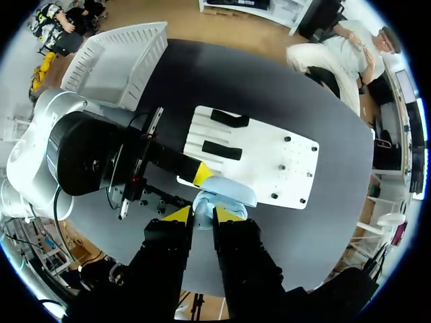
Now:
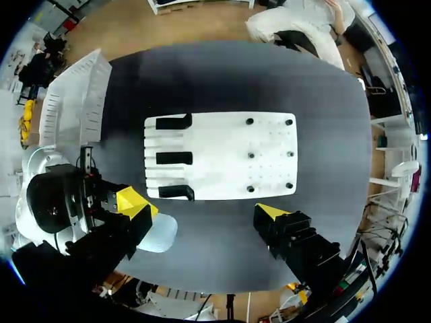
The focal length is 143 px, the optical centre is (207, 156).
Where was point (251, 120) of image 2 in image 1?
[289, 139]
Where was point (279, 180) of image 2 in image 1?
[296, 194]
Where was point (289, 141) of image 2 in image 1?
[311, 165]
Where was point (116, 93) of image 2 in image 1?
[168, 71]
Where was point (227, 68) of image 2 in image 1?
[278, 89]
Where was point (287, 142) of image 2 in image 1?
[309, 164]
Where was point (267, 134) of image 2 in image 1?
[297, 153]
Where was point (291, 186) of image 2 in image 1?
[303, 201]
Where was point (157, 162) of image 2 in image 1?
[203, 150]
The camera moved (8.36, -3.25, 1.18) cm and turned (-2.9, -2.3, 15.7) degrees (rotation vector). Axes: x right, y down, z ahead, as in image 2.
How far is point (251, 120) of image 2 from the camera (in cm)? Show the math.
In image 1: (289, 139)
Lens distortion: too large to triangulate
Depth by eye ≈ 23.3 cm
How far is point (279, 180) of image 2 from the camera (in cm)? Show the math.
In image 1: (296, 194)
Lens distortion: too large to triangulate
Depth by eye ≈ 24.4 cm
